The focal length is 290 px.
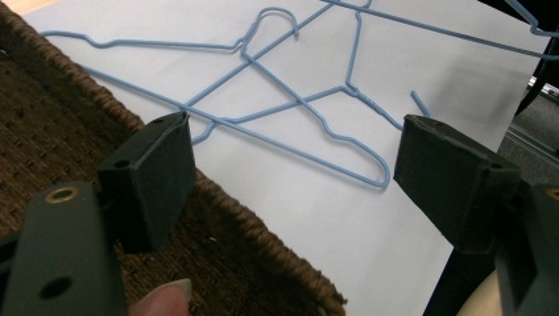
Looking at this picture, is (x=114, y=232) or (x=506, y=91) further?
(x=506, y=91)

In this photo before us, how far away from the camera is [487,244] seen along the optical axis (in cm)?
7.9

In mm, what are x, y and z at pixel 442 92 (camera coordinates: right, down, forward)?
(196, -79, 343)

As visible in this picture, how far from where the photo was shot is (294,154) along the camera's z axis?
275 millimetres

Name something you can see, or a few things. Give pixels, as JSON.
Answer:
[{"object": "hangers", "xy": [290, 99]}]

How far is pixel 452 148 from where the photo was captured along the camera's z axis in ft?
0.27

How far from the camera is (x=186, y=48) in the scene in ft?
1.07

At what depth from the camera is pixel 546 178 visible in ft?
3.57

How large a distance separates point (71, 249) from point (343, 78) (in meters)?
0.32

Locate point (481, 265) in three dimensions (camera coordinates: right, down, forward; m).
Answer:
(0.201, 0.107, 0.282)

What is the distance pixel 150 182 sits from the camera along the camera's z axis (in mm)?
77

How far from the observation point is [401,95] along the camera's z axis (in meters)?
0.33

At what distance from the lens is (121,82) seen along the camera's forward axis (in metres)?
0.29

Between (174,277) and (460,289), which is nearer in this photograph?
(174,277)

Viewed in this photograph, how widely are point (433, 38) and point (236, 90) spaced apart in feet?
0.94

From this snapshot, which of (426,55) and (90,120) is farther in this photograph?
(426,55)

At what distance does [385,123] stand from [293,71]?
0.388ft

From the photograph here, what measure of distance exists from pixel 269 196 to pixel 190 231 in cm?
7.1
